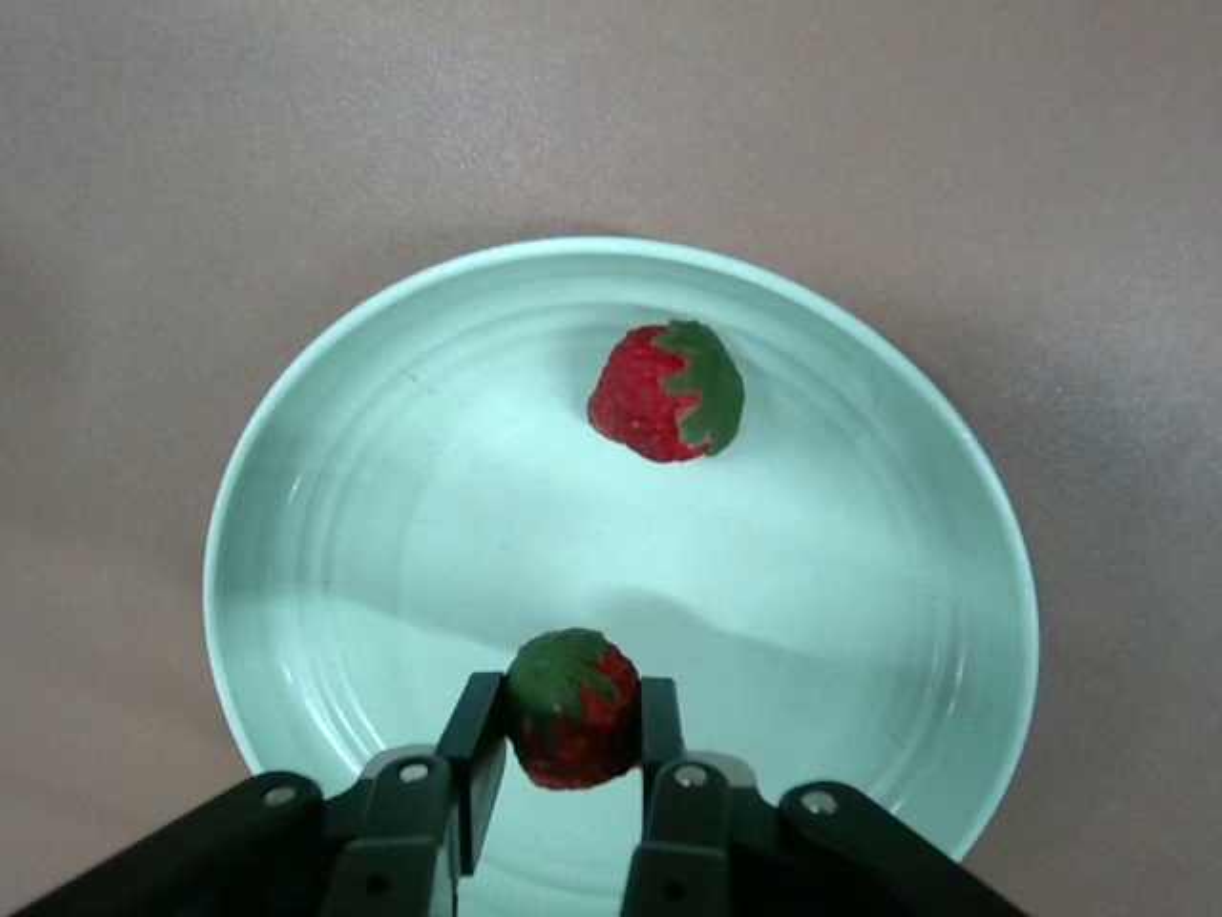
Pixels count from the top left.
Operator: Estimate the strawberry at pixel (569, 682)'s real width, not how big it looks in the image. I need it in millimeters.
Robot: 26 millimeters
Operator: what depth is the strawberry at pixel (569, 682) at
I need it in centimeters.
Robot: 14.4 centimeters
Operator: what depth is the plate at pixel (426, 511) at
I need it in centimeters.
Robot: 19.4 centimeters
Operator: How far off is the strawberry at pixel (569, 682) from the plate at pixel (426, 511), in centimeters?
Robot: 7.1 centimeters
